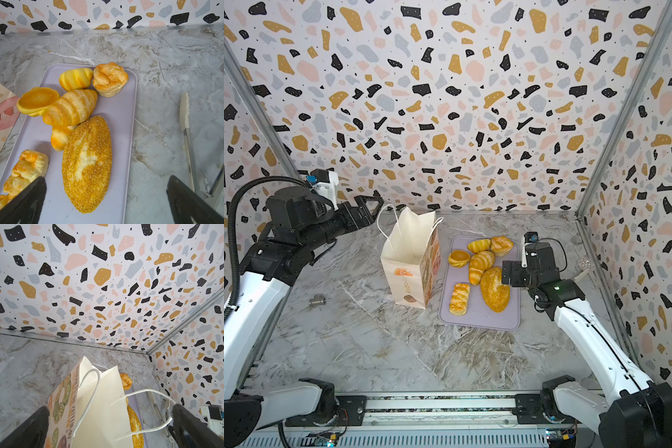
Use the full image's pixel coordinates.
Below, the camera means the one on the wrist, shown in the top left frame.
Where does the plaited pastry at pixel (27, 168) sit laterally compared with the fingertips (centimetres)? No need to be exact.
Left 15 centimeters.
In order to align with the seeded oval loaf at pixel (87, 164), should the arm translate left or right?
Left.
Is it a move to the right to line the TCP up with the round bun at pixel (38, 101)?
Nope.
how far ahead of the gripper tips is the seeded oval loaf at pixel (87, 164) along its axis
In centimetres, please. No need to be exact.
10 centimeters.
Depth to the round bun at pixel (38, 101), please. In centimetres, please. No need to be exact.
29 centimeters.
